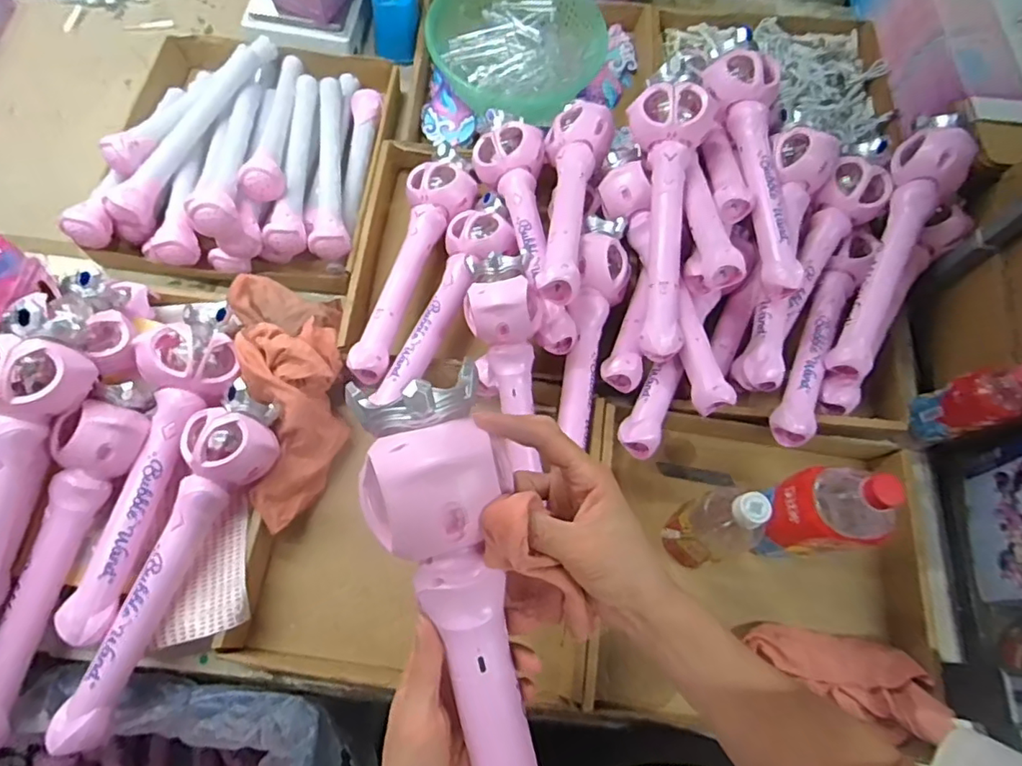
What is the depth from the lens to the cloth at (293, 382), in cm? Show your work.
Edges: (251, 274), (280, 532)
Actual size across the line of sight ~ 30.5 cm
Size in the image = sqrt((280 - 251)**2 + (532 - 274)**2) = 260 px
Focal length ~ 580 px
Depth = focal length * actual size / size in the image = 580 * 30.5 / 260 = 68.0 cm
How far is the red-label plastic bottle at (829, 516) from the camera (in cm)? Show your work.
Edges: (770, 512), (904, 504)
Actual size across the line of sight ~ 14.0 cm
Size in the image = sqrt((904 - 770)**2 + (512 - 504)**2) = 134 px
Depth = focal length * actual size / size in the image = 580 * 14.0 / 134 = 60.6 cm
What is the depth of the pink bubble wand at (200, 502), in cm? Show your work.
Edges: (259, 401), (46, 750)
Actual size across the line of sight ~ 42.0 cm
Size in the image = sqrt((259 - 46)**2 + (750 - 401)**2) = 409 px
Depth = focal length * actual size / size in the image = 580 * 42.0 / 409 = 59.6 cm
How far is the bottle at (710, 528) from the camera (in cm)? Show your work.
Edges: (661, 541), (772, 504)
Actual size across the line of sight ~ 12.7 cm
Size in the image = sqrt((772 - 661)**2 + (541 - 504)**2) = 117 px
Depth = focal length * actual size / size in the image = 580 * 12.7 / 117 = 63.0 cm
